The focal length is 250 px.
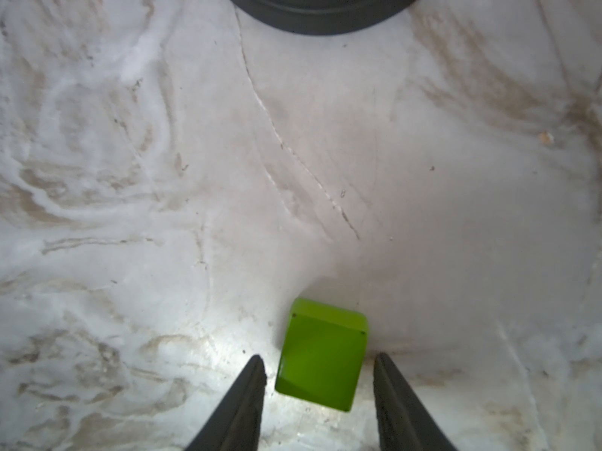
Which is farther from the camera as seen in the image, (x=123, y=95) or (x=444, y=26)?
(x=123, y=95)

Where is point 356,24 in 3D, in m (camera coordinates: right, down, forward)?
(0.021, -0.070, 0.092)

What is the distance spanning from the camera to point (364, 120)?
0.319ft

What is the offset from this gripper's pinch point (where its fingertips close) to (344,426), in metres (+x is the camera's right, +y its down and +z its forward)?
(0.013, 0.031, 0.013)

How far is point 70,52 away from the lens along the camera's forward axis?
0.377 ft

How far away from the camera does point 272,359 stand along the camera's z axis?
110mm

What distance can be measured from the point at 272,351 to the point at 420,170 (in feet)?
0.305

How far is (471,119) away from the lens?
9.1 centimetres

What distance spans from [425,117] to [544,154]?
46mm

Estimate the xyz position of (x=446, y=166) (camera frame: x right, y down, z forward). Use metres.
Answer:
(0.056, -0.021, 0.093)

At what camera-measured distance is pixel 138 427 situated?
123 millimetres

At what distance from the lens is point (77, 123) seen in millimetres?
117

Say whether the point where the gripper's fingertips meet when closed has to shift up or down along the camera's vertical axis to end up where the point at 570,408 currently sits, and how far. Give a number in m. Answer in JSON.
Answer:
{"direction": "down", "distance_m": 0.018}

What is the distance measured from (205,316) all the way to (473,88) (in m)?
0.138

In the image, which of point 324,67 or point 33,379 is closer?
point 324,67

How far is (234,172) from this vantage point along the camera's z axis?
0.351ft

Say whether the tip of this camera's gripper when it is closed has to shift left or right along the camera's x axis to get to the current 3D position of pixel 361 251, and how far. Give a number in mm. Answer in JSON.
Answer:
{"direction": "right", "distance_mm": 19}

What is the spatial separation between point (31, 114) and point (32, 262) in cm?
6.2

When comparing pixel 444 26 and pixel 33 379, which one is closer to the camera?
pixel 444 26

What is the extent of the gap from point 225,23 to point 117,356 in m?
0.143

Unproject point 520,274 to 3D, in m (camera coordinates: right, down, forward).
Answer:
(0.085, 0.018, 0.092)

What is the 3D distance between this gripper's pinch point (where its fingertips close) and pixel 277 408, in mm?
34

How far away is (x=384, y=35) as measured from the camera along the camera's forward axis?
94 mm

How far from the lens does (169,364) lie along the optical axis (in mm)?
118

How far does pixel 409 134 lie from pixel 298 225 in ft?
0.180
